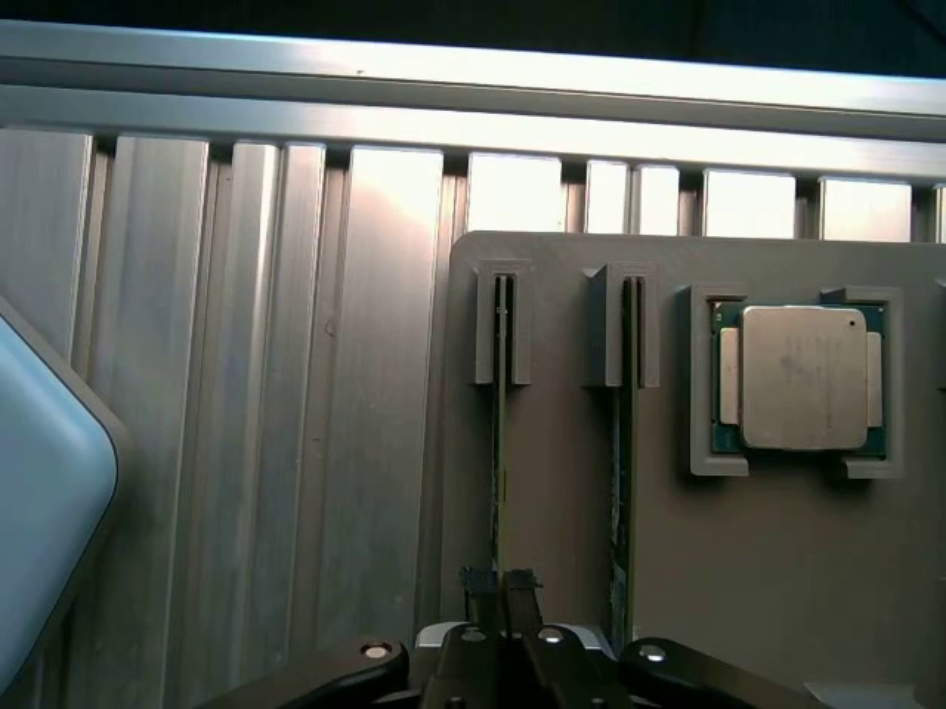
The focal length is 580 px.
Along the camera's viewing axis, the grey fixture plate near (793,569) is 18.2 cm out.
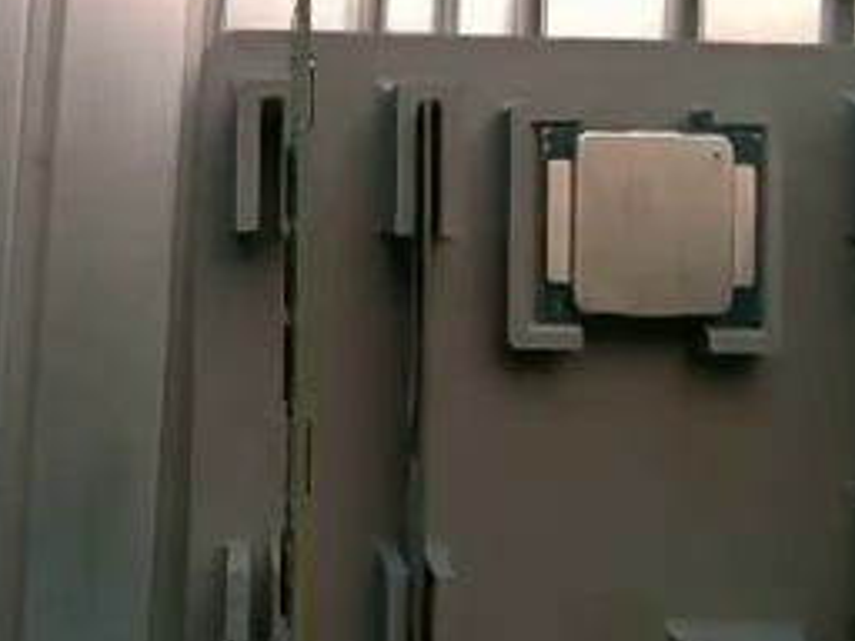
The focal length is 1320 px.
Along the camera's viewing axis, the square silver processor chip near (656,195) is 30.6 cm out.
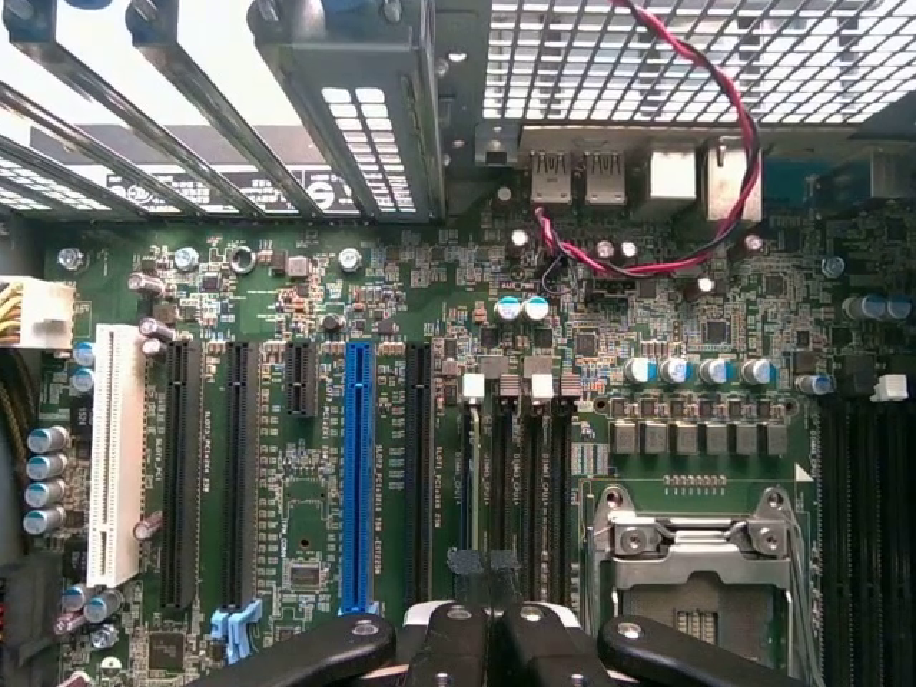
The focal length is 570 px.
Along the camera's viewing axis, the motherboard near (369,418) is 19.0 cm out.
